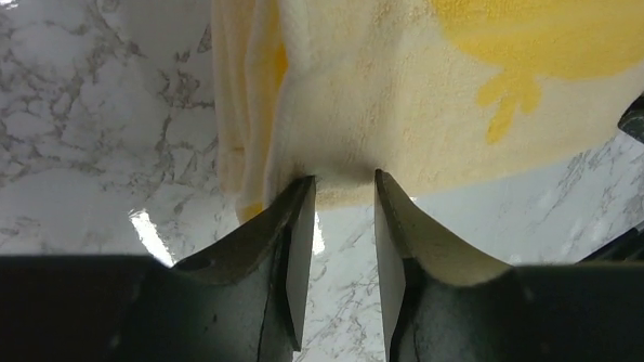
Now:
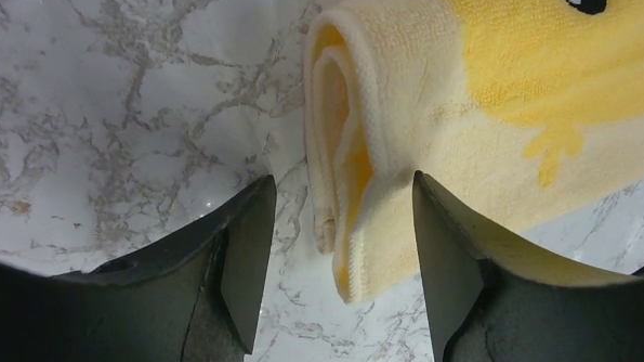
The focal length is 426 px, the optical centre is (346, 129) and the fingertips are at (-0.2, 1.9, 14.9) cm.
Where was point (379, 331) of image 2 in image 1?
[329, 303]
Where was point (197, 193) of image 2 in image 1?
[109, 94]
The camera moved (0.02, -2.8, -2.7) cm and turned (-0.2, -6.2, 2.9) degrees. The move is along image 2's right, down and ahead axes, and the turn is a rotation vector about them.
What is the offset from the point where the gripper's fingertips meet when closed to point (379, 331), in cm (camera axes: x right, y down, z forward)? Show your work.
Same point in image 1: (329, 303)
Lens distortion: small
With the camera's turn undone = (329, 303) rotated by (0.2, 6.2, -2.9) degrees = (384, 301)
Shift in y = 301 - 331 = -30 px
Pixels from centre = 301 - 129 = 172 px
Depth = (focal length × move down - pixels from centre × move ahead) / shift = (426 × (-2.8) - 172 × (-2.7)) / (-30) = (-1192.8 - (-464.4)) / (-30) = -728.4 / (-30) = 24.3 cm
Right of the camera = (x - centre x) × depth / focal length = (379 - 346) × 24.3 / 426 = 1.9 cm
Down from the camera = (y - centre y) × depth / focal length = (331 - 129) × 24.3 / 426 = 11.5 cm
From the fingertips = (right, down, depth) - fingertips = (1.9, 11.5, 24.3) - (-0.2, 1.9, 14.9) = (2.1, 9.6, 9.4) cm
Is that point where the fingertips would close? no
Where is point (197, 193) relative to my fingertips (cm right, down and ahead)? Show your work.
Same point in image 1: (109, 94)
Lens distortion: small
With the camera's turn undone = (109, 94) rotated by (0.2, 6.2, -2.9) degrees = (165, 105)
Shift in y = 105 - 193 = -88 px
Pixels from centre = 105 - 129 = -24 px
Depth = (focal length × move down - pixels from centre × move ahead) / shift = (426 × (-2.8) - (-24) × (-2.7)) / (-88) = (-1192.8 - 64.8) / (-88) = -1257.6 / (-88) = 14.3 cm
Right of the camera = (x - centre x) × depth / focal length = (197 - 346) × 14.3 / 426 = -5.0 cm
Down from the camera = (y - centre y) × depth / focal length = (193 - 129) × 14.3 / 426 = 2.1 cm
From the fingertips = (right, down, depth) - fingertips = (-5.0, 2.1, 14.3) - (-0.2, 1.9, 14.9) = (-4.8, 0.2, -0.6) cm
Is that point where the fingertips would close? maybe
